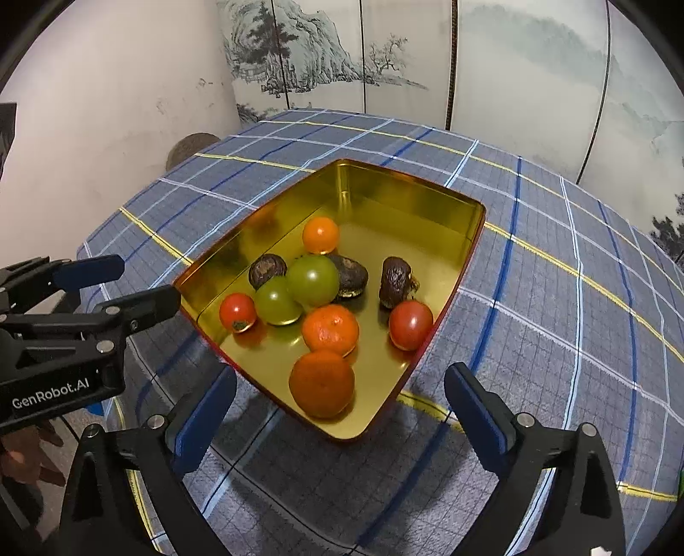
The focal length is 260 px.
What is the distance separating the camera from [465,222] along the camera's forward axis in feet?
0.791

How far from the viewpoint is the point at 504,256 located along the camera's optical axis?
0.782 ft

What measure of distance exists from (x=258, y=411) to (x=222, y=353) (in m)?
0.052

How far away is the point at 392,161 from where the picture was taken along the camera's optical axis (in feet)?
1.229

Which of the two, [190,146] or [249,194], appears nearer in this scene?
[249,194]

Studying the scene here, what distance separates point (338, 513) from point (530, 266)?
0.283m

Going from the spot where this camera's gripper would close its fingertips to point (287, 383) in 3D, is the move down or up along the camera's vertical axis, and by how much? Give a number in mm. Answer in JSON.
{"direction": "down", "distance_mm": 29}

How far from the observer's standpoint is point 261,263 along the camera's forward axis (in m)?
0.217

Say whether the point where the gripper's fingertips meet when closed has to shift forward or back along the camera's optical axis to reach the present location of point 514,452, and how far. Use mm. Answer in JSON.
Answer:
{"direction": "back", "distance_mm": 79}

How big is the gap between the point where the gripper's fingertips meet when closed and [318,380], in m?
0.024

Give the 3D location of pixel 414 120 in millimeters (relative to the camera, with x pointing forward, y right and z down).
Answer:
(831, 284, -651)

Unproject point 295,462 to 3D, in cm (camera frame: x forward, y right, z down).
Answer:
(14.0, -2.8, 10.9)

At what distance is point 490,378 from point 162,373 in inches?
10.37

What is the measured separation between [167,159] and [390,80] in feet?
4.492

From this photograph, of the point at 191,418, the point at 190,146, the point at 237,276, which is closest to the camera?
the point at 191,418

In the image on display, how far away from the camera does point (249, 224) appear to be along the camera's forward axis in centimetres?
22.0

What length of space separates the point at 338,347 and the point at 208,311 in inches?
5.08

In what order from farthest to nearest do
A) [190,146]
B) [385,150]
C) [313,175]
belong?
[190,146] > [385,150] > [313,175]

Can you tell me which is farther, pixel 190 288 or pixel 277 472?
pixel 190 288

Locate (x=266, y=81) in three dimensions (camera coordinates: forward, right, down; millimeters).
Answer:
(1134, -433, -1221)

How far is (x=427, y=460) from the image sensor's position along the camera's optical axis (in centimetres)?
13.6

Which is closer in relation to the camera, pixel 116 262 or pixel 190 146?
pixel 116 262

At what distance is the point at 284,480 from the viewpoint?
13.2 cm

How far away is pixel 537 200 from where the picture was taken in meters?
0.308

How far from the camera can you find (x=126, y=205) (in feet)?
1.286

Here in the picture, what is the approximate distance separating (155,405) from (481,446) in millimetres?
221

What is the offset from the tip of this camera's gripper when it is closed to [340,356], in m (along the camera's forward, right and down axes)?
(0.029, -0.001, 0.004)
